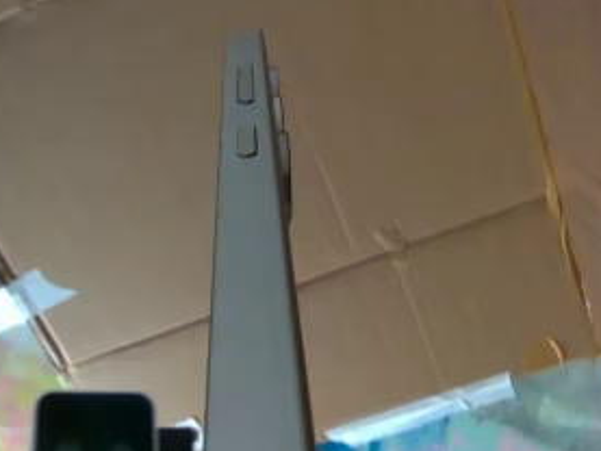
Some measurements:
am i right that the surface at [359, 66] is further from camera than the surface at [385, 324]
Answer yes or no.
no

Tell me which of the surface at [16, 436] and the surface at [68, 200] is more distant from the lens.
the surface at [16, 436]

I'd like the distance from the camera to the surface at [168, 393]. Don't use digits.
eighty-five centimetres

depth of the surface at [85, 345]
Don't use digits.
eighty-two centimetres

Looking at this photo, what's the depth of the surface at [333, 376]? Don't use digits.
eighty-five centimetres

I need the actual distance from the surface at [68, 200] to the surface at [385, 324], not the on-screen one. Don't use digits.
thirty-nine centimetres

